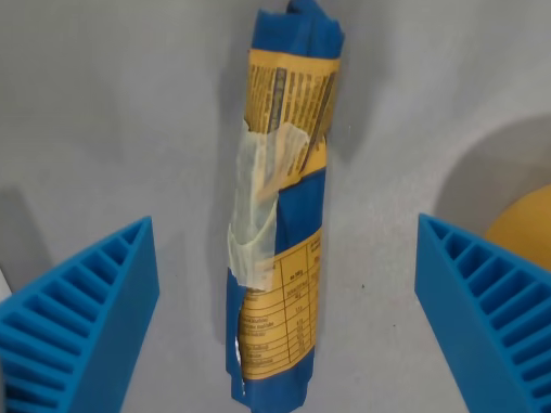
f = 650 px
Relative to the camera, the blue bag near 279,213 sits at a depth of 219 mm.
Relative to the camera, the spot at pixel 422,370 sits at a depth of 277 mm.
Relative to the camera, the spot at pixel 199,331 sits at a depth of 270 mm.
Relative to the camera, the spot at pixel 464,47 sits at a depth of 232 mm.
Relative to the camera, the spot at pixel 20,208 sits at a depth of 252 mm.
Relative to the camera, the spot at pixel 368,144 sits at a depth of 243 mm.
